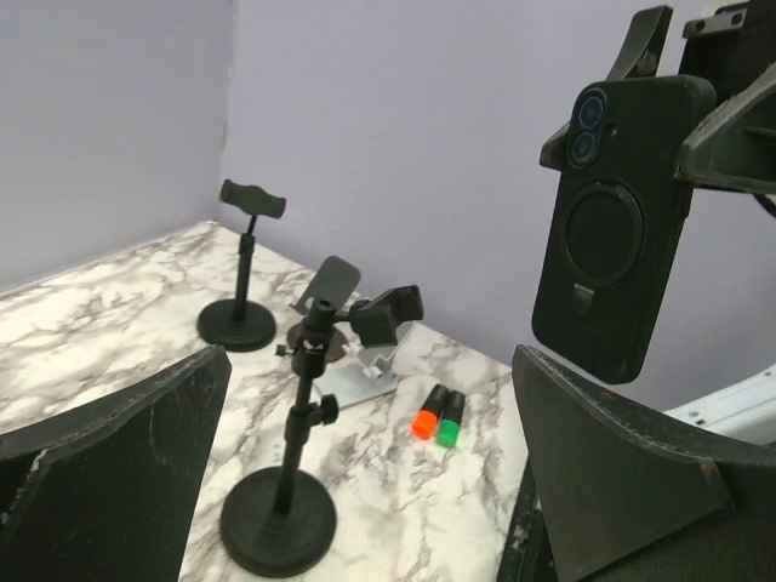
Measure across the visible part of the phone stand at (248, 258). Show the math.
True size ≈ 22.5 cm
Endpoints: (232, 351), (261, 189)
Size in the image = √((261 − 232)² + (351 − 189)²) = 165 px
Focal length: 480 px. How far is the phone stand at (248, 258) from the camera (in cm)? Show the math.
Distance from the camera = focal length × true size / size in the image = 480 × 22.5 / 165 = 65.5 cm
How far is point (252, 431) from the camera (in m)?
0.56
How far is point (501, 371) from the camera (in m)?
0.79
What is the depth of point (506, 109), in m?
0.69
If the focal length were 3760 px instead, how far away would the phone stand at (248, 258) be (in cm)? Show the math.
Distance from the camera = focal length × true size / size in the image = 3760 × 22.5 / 165 = 512.7 cm
